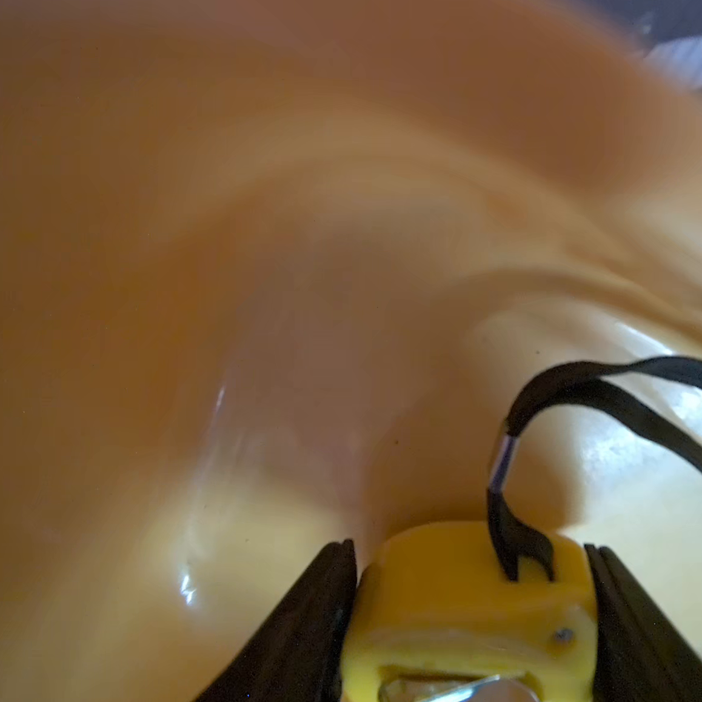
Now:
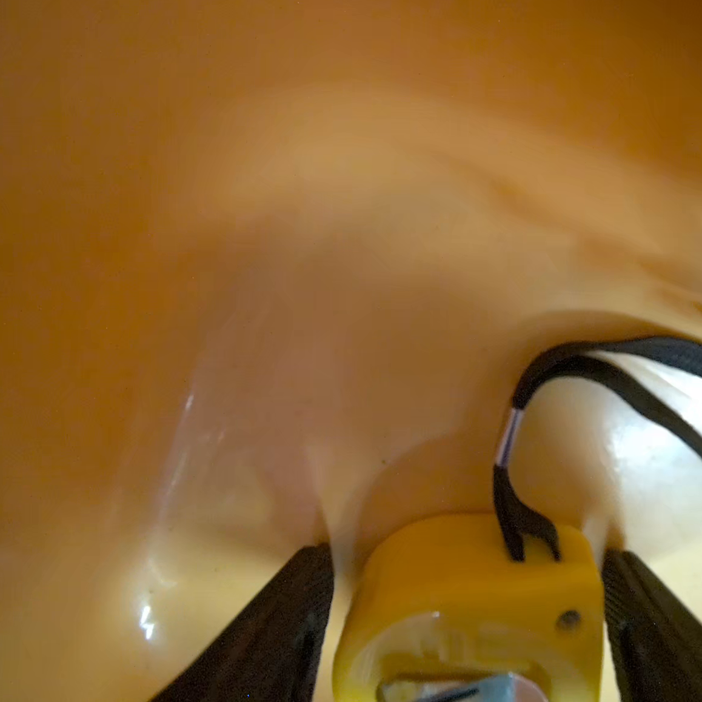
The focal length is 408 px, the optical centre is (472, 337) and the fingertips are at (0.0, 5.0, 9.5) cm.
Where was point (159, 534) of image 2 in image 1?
[196, 510]
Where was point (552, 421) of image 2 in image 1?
[538, 429]
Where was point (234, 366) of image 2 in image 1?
[260, 361]
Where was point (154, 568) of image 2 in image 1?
[192, 540]
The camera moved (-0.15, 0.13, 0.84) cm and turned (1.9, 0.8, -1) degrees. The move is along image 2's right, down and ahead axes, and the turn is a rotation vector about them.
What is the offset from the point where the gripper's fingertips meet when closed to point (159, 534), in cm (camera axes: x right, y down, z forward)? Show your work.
Same point in image 1: (196, 510)
Lens distortion: small
Without the rotation = (196, 510) rotated by (-1.9, -0.8, 1) degrees = (180, 523)
Shift in x = 180 − 159 = 21 px
Pixels from centre = 180 − 472 = -292 px
Depth = (focal length × move right − pixels from centre × move ahead) / shift = (408 × (-0.15) − (-292) × 0.84) / 21 = (-61.2 − (-245.28)) / 21 = 184.08 / 21 = 8.8 cm
Right of the camera ≈ -6.7 cm
Down from the camera ≈ 4.0 cm
From the fingertips = (right, down, depth) − fingertips = (-6.7, 4.0, 8.8) − (0.0, 5.0, 9.5) = (-6.7, -1.0, -0.7) cm
Between the fingers? no
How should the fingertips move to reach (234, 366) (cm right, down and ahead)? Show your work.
Same point in image 1: (260, 361)
Lens distortion: small
Without the rotation = (260, 361) rotated by (-1.9, -0.8, 1) degrees = (252, 371)
Shift in x = 252 − 234 = 18 px
Pixels from centre = 252 − 472 = -220 px
Depth = (focal length × move right − pixels from centre × move ahead) / shift = (408 × (-0.15) − (-220) × 0.84) / 18 = (-61.2 − (-184.8)) / 18 = 123.6 / 18 = 6.9 cm
Right of the camera = (x − centre x) × depth / focal length = (234 − 472) × 6.9 / 408 = -4.0 cm
Down from the camera = (y − centre y) × depth / focal length = (366 − 337) × 6.9 / 408 = 0.5 cm
From the fingertips = (right, down, depth) − fingertips = (-4.0, 0.5, 6.9) − (0.0, 5.0, 9.5) = (-4.0, -4.5, -2.6) cm
Between the fingers? no
